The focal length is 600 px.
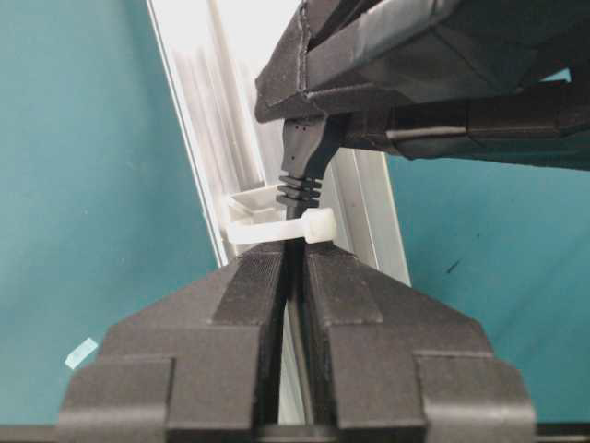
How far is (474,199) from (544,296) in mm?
54

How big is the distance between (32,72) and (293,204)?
97 millimetres

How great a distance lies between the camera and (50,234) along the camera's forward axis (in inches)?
7.71

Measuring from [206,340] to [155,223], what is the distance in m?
0.130

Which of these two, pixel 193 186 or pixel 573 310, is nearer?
pixel 193 186

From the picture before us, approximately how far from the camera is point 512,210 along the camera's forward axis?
238 mm

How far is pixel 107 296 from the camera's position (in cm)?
20.4

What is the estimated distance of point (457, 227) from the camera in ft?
0.767

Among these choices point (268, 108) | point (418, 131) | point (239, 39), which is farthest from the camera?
point (239, 39)

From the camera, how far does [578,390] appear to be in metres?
0.261

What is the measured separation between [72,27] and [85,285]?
0.083 m

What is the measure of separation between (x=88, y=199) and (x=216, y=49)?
65 mm

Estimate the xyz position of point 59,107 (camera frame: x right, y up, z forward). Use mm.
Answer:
(-74, 39, 191)

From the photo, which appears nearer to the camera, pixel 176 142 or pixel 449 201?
pixel 176 142

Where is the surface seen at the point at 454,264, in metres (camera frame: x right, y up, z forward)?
(0.064, -0.013, 0.236)

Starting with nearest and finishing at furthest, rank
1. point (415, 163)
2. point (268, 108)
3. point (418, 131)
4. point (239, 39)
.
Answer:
point (418, 131) → point (268, 108) → point (239, 39) → point (415, 163)

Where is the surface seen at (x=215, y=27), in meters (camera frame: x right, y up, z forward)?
(-0.023, 0.061, 0.180)

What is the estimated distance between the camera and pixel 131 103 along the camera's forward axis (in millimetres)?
196

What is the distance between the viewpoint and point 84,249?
0.199 m

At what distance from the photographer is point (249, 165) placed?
0.613ft

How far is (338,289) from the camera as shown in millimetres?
104

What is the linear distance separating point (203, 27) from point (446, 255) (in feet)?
0.410

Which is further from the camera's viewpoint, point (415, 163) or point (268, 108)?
point (415, 163)
